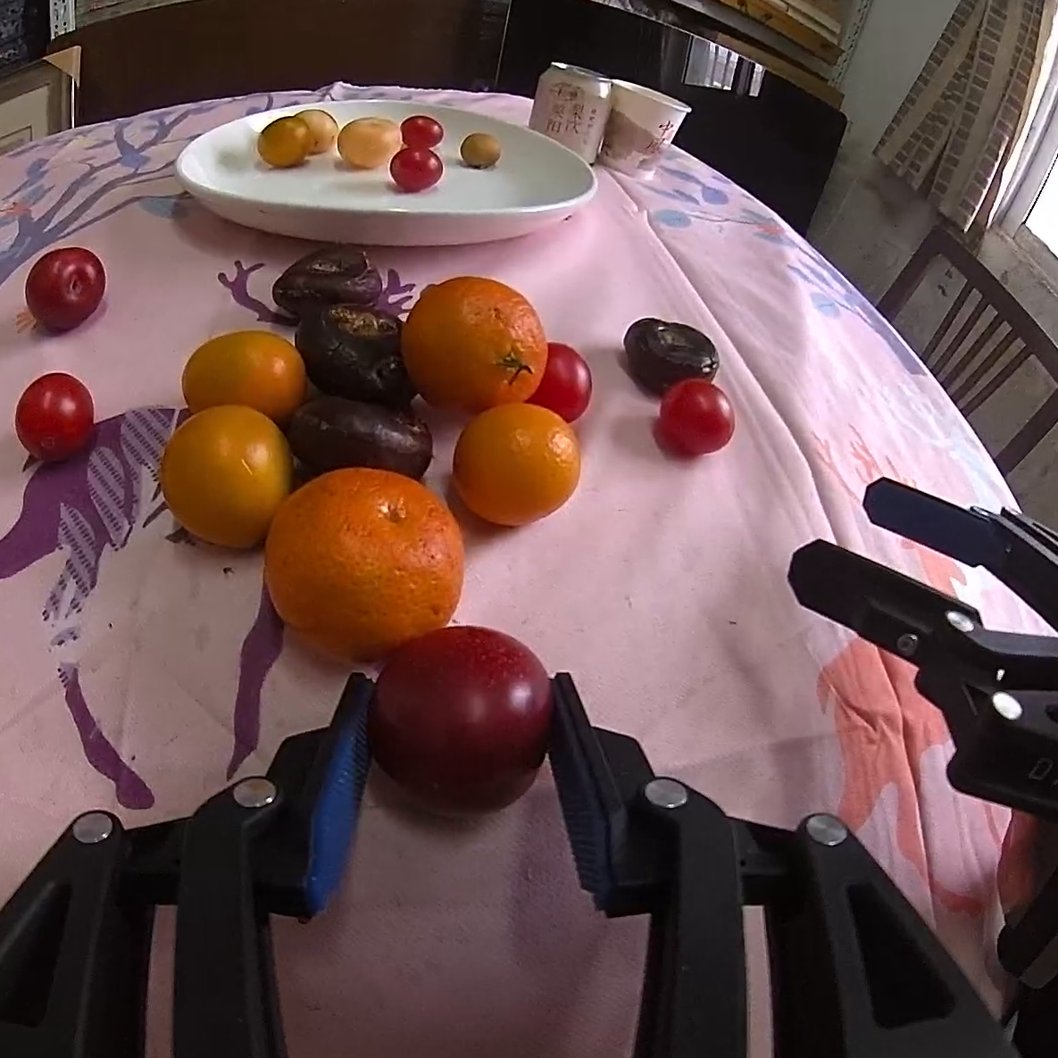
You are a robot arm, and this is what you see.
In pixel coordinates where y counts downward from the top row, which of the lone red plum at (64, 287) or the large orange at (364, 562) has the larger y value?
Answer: the large orange
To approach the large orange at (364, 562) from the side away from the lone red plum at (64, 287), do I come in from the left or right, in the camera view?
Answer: right
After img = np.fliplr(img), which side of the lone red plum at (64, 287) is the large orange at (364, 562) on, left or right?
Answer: left
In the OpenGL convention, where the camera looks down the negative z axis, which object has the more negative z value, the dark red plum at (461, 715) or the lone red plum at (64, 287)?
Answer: the lone red plum
